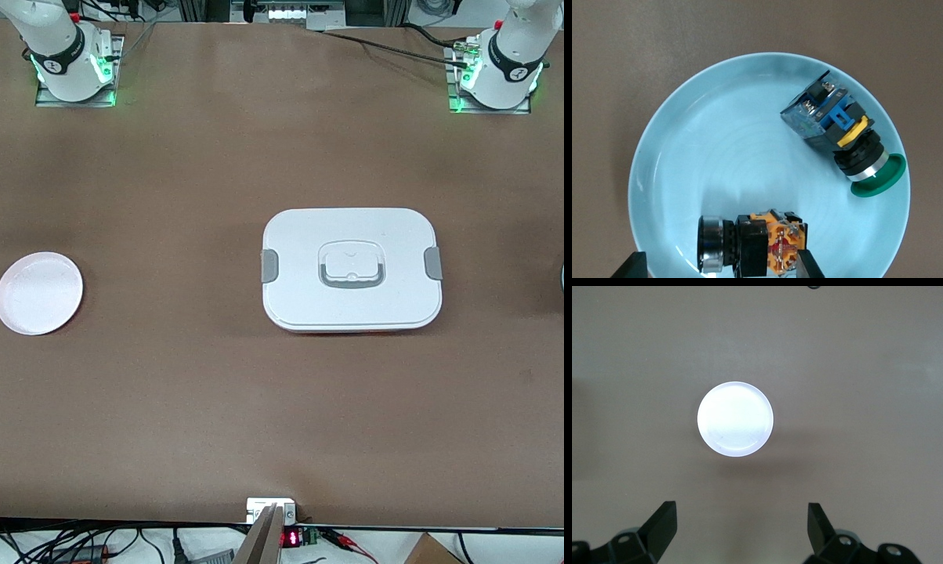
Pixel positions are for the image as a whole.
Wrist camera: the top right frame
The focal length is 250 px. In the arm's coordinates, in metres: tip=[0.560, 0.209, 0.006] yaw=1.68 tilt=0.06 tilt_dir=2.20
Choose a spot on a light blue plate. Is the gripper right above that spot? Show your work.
Light blue plate: pixel (691, 163)
Going straight down, the gripper lands at: (723, 256)
Gap right in the picture: about -0.021 m
Gap up in the picture: about 0.060 m
Picture right, in the arm's axes = (cos(yaw), sin(yaw)) = (cos(1.68), sin(1.68)) = (-0.109, 0.994)
Picture up, in the arm's axes = (-sin(yaw), cos(yaw)) = (-0.994, -0.109)
Move = gap right * picture right + gap up * picture up = -0.021 * (-0.109, 0.994) + 0.060 * (-0.994, -0.109) = (-0.057, -0.027) m
New position = tip + move = (0.560, 0.209) + (-0.057, -0.027) = (0.503, 0.182) m
Distance to move = sqrt((-0.057)^2 + (-0.027)^2) = 0.063 m
Lined up (within 0.02 m)? 0.063 >= 0.02, so no
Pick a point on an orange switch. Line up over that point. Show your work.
Orange switch: pixel (751, 245)
Going straight down, the gripper lands at: (723, 256)
Gap right in the picture: about 0.016 m
Gap up in the picture: about 0.012 m
Picture right, in the arm's axes = (cos(yaw), sin(yaw)) = (cos(1.68), sin(1.68)) = (-0.109, 0.994)
Picture up, in the arm's axes = (-sin(yaw), cos(yaw)) = (-0.994, -0.109)
Move = gap right * picture right + gap up * picture up = 0.016 * (-0.109, 0.994) + 0.012 * (-0.994, -0.109) = (-0.014, 0.015) m
New position = tip + move = (0.560, 0.209) + (-0.014, 0.015) = (0.546, 0.224) m
Distance to move = sqrt((-0.014)^2 + 0.015^2) = 0.021 m
Already lined up (within 0.02 m)? 0.021 >= 0.02, so no
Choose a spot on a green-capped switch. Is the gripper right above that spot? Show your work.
Green-capped switch: pixel (841, 134)
Going straight down, the gripper lands at: (723, 256)
Gap right in the picture: about 0.072 m
Gap up in the picture: about 0.077 m
Picture right, in the arm's axes = (cos(yaw), sin(yaw)) = (cos(1.68), sin(1.68)) = (-0.109, 0.994)
Picture up, in the arm's axes = (-sin(yaw), cos(yaw)) = (-0.994, -0.109)
Move = gap right * picture right + gap up * picture up = 0.072 * (-0.109, 0.994) + 0.077 * (-0.994, -0.109) = (-0.084, 0.063) m
New position = tip + move = (0.560, 0.209) + (-0.084, 0.063) = (0.476, 0.272) m
Distance to move = sqrt((-0.084)^2 + 0.063^2) = 0.105 m
Lined up (within 0.02 m)? 0.105 >= 0.02, so no
